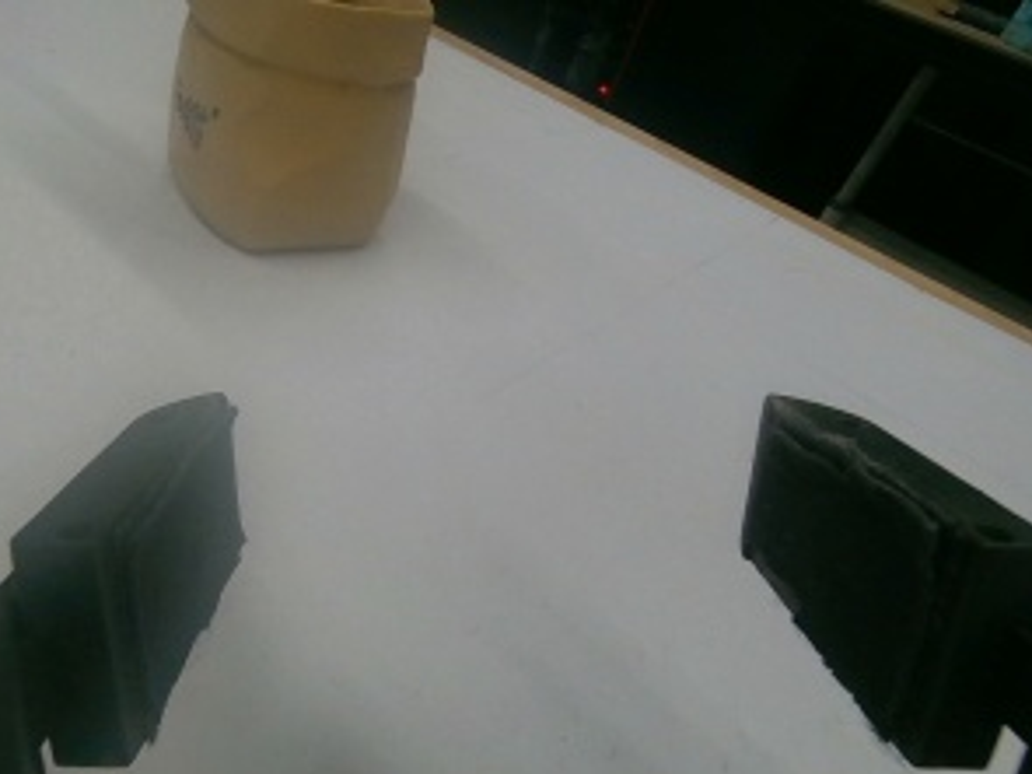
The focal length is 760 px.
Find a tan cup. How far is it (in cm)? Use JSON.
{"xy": [295, 120], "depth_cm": 21.4}
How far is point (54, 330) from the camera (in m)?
0.192
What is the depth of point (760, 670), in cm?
17.0
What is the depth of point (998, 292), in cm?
144.5
